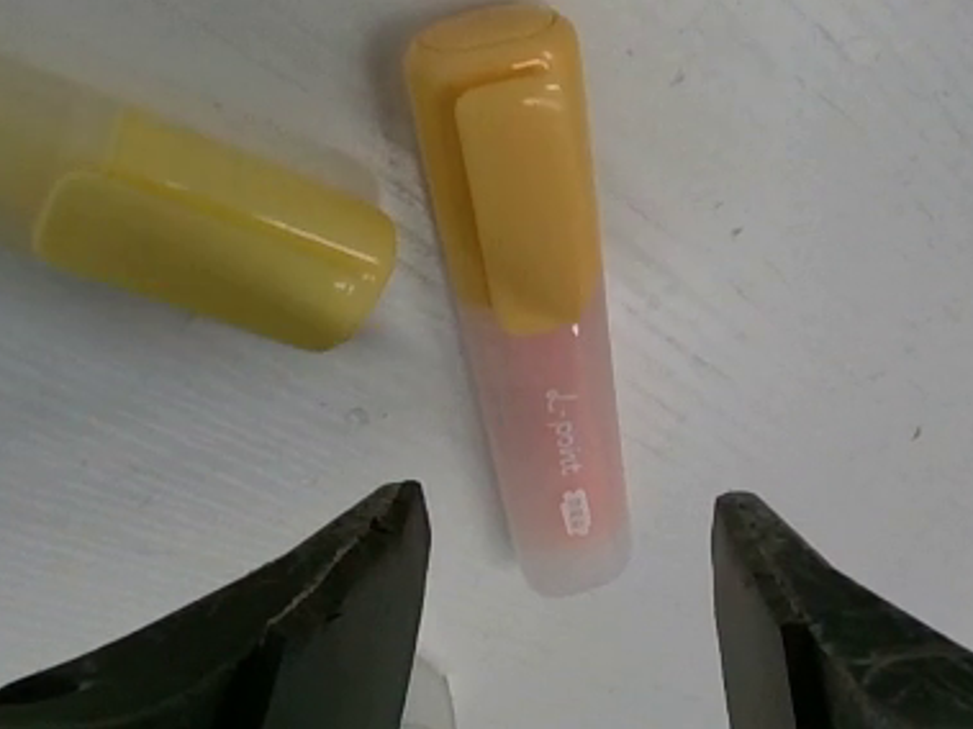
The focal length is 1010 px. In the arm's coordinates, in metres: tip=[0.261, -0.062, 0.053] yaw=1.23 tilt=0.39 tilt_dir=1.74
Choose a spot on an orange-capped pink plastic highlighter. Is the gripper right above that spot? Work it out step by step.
Orange-capped pink plastic highlighter: pixel (527, 283)
Spot straight below the gripper: (517, 400)
Offset right in the picture: about 0.001 m
Offset up in the picture: about 0.026 m
Picture right, in the arm's axes = (cos(yaw), sin(yaw)) = (cos(1.23), sin(1.23)) = (0.334, 0.942)
Picture up, in the arm's axes = (-sin(yaw), cos(yaw)) = (-0.942, 0.334)
Move = offset right * picture right + offset up * picture up = 0.001 * (0.334, 0.942) + 0.026 * (-0.942, 0.334) = (-0.024, 0.010) m
Goal = tip + move = (0.261, -0.062) + (-0.024, 0.010) = (0.237, -0.052) m
Distance to move = sqrt((-0.024)^2 + 0.010^2) = 0.026 m
Lined up (within 0.02 m)? 0.026 >= 0.02, so no
